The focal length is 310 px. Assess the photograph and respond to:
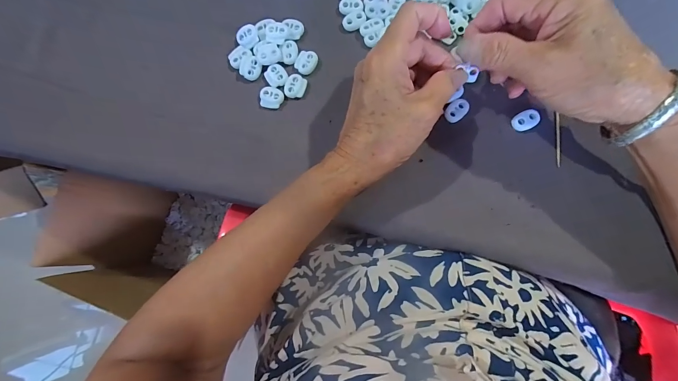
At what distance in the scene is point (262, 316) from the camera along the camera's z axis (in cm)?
33.3

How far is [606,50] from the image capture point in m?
0.180

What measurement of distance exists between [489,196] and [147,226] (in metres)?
0.803

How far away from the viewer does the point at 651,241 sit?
9.37 inches

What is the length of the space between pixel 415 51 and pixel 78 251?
0.750m

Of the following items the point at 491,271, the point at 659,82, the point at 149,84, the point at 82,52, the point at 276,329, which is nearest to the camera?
the point at 659,82

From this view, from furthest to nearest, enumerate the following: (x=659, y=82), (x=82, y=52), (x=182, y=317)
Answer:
1. (x=82, y=52)
2. (x=182, y=317)
3. (x=659, y=82)

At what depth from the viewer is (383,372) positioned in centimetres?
17.7

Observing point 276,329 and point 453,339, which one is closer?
point 453,339

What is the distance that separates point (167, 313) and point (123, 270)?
2.120 feet

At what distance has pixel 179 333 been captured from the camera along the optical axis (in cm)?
22.3

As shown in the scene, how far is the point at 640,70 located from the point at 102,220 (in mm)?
846

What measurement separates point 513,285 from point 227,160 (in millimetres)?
489

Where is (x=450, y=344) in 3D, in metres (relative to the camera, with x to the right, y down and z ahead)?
(0.072, 0.100, 0.200)

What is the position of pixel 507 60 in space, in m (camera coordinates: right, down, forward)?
(0.112, -0.087, 0.206)

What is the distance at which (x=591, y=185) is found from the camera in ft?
0.811

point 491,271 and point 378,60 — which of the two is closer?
point 378,60

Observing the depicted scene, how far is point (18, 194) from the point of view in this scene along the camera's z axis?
0.747 meters

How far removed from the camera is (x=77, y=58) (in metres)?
0.366

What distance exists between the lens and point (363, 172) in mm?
216

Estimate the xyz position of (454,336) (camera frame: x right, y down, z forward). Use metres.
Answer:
(0.077, 0.098, 0.208)

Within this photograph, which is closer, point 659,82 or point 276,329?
point 659,82

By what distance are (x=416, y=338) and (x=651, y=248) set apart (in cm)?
19.7
